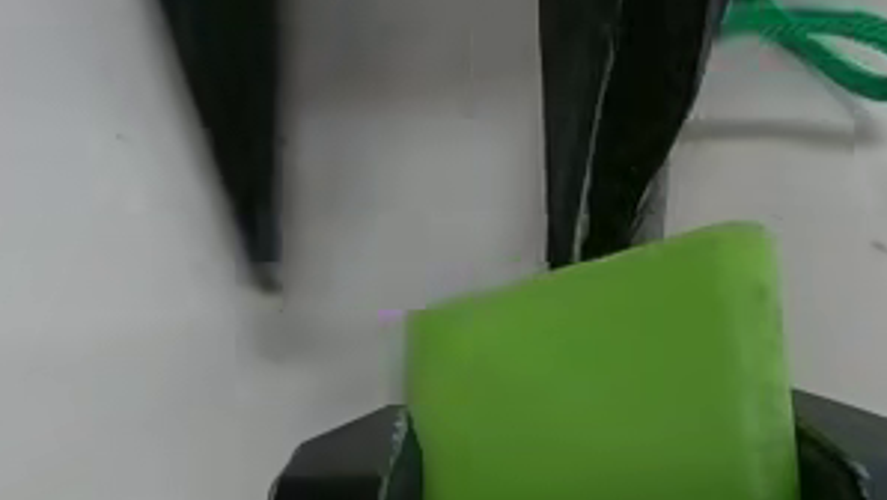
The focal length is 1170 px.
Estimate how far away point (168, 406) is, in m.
0.102
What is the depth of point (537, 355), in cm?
8.6
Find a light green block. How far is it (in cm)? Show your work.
Position in the image: (602, 403)
Endpoints: (424, 458), (788, 424)
Apparent size = √((788 - 424)² + (458 - 424)²) = 366 px
Physical size ≈ 2.7 cm
Depth = focal length × physical size / apparent size = 1170 × 2.7 / 366 = 8.6 cm
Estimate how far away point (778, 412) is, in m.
0.079
